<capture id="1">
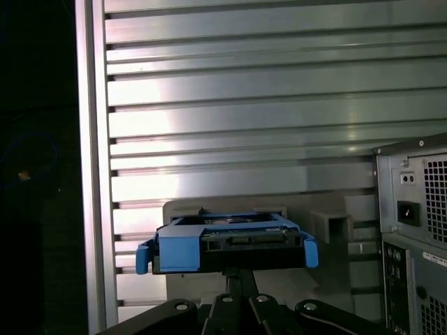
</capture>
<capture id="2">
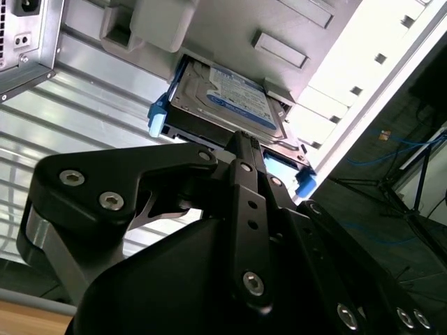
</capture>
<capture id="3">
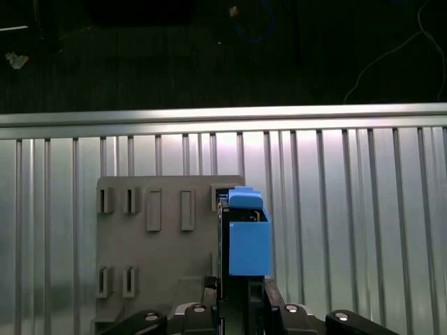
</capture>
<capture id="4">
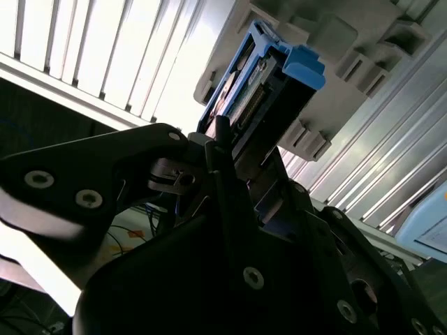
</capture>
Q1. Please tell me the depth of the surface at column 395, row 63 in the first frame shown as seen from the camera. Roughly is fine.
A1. 13 inches

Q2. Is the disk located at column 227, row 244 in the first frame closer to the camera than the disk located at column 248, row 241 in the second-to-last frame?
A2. no

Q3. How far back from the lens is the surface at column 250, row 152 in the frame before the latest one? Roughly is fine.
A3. 16 inches

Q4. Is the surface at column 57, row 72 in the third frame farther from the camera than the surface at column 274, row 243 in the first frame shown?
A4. yes

